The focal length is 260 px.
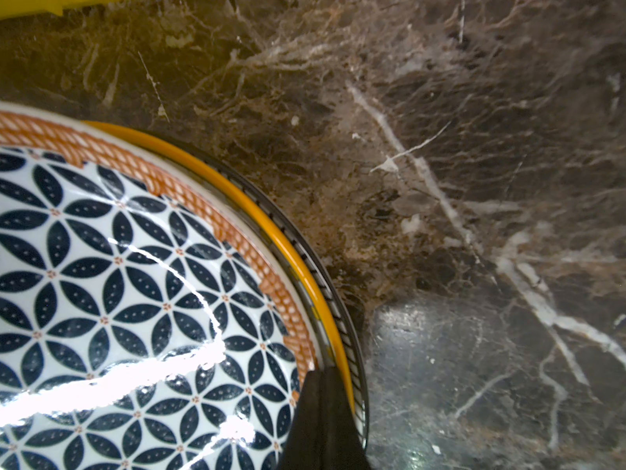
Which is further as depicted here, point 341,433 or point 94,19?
point 94,19

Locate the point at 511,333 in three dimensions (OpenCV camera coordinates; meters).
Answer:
(0.088, 0.040, 0.112)

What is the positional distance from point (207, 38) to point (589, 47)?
5.91 inches

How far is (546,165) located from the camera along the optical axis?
0.313 feet

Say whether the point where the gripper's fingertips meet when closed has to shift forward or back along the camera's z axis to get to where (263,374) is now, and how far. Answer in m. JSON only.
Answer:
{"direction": "forward", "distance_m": 0.030}

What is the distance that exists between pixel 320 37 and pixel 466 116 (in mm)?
66

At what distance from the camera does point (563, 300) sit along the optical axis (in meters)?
0.104

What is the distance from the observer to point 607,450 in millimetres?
111

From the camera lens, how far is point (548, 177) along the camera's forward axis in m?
0.096

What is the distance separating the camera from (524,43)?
9.0 centimetres

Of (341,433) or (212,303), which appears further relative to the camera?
(212,303)

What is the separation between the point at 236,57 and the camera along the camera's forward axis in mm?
121

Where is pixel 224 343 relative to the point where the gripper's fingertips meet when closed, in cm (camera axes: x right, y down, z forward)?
(-4.4, -0.2, 3.2)

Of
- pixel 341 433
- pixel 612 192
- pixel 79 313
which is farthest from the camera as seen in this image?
pixel 79 313

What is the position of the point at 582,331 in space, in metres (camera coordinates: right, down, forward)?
(0.111, 0.037, 0.104)

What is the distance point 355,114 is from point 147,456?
7.20 inches

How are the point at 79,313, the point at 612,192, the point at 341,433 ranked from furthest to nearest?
the point at 79,313
the point at 612,192
the point at 341,433

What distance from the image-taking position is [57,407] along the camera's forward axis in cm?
12.7

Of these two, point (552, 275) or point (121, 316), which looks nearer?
point (552, 275)

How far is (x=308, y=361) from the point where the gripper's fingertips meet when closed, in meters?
0.008

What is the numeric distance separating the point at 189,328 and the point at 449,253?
123 millimetres

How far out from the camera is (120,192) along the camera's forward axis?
0.358 ft

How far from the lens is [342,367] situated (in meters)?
0.092

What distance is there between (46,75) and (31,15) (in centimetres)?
2.8

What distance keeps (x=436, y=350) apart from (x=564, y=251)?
6.6 cm

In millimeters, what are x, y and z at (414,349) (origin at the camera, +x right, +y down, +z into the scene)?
(50, 52, 127)

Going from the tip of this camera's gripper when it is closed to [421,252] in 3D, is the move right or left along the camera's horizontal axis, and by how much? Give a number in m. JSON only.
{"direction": "right", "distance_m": 0.046}
